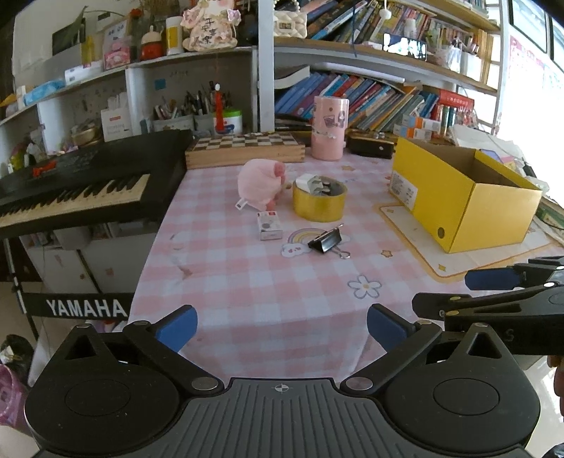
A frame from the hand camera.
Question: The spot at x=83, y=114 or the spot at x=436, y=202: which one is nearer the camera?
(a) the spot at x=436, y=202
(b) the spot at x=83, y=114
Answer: (a)

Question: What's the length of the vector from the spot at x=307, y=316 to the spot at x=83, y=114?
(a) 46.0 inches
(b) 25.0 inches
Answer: (a)

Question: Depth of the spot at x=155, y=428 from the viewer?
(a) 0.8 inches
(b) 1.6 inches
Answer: (b)

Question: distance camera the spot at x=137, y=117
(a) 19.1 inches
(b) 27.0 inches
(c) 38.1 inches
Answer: (b)

